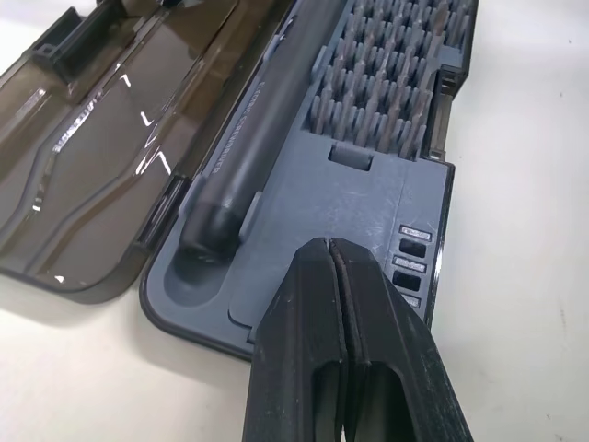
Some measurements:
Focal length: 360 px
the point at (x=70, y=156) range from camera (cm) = 13.1
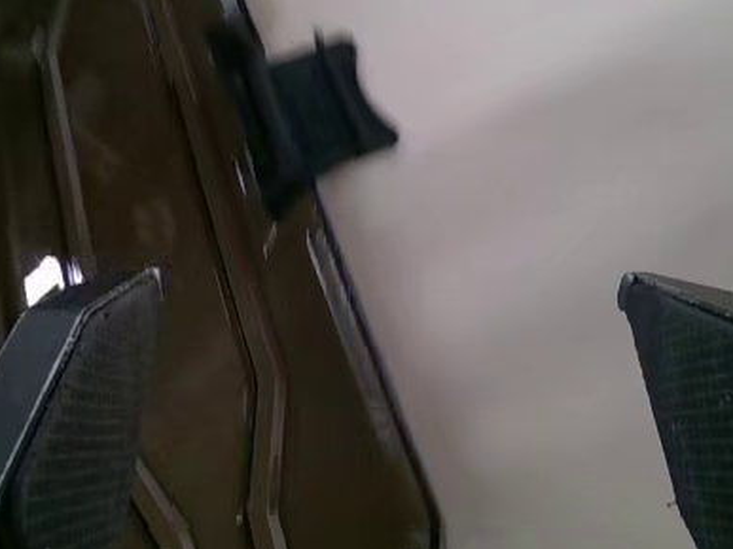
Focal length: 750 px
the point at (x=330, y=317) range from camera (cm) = 14.7
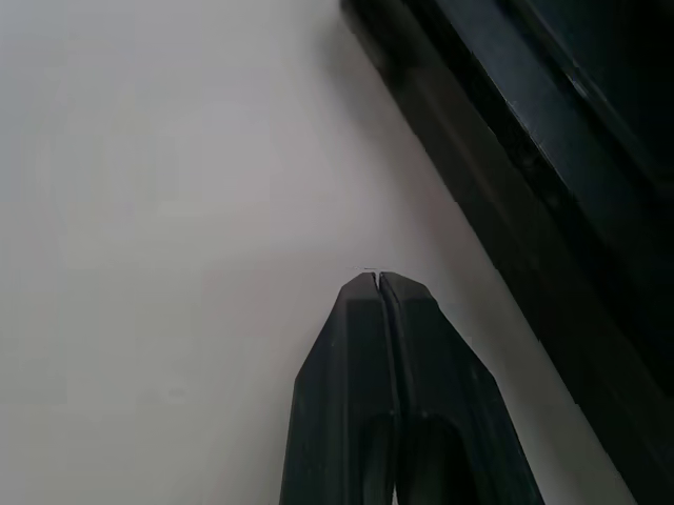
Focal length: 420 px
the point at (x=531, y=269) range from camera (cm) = 9.3
